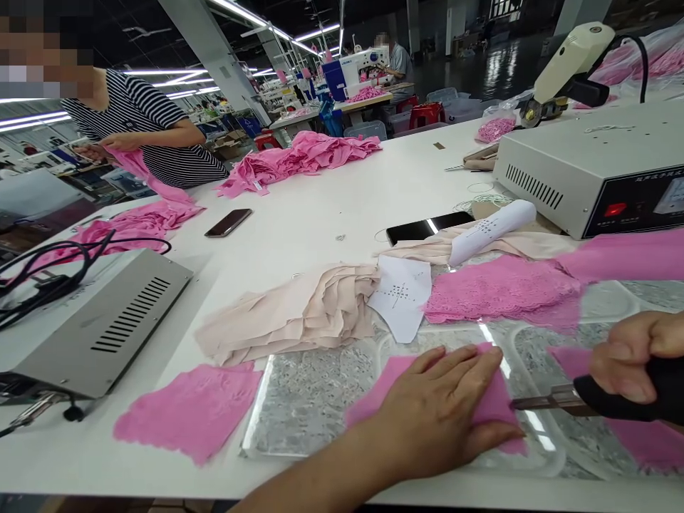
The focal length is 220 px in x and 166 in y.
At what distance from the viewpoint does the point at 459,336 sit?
0.26m

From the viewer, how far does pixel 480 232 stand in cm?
32.4

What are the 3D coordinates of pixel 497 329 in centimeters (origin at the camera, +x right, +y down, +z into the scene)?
(18.8, 11.7, 25.2)

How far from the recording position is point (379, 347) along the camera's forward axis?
276 millimetres

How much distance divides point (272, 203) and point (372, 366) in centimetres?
69.6

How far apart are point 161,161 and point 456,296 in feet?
5.02

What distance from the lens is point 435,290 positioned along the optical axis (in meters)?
0.31

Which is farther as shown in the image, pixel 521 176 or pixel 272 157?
pixel 272 157

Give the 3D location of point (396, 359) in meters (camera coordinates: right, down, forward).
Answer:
(0.066, 0.162, 0.260)

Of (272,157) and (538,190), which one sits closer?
(538,190)

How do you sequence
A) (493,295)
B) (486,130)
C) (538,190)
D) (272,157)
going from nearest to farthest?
(493,295) → (538,190) → (486,130) → (272,157)

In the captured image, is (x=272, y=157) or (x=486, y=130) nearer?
(x=486, y=130)

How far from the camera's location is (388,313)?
0.30 meters

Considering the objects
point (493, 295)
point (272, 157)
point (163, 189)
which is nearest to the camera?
point (493, 295)

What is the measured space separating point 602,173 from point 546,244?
134 millimetres

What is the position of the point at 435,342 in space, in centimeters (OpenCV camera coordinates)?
(11.5, 13.9, 26.1)

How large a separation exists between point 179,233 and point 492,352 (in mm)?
926

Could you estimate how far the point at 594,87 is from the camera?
1.478 feet

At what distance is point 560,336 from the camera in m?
0.23

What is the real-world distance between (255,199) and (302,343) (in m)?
0.75

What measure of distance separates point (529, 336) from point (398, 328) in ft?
0.49

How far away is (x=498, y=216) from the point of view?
32.1cm

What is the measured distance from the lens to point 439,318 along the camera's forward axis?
0.903ft
